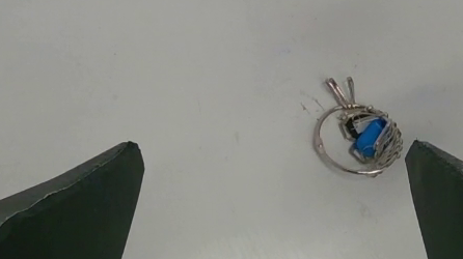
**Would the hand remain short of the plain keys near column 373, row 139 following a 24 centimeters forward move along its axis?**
No

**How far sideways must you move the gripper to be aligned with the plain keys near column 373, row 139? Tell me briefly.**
Approximately 9.2 centimeters to the right.

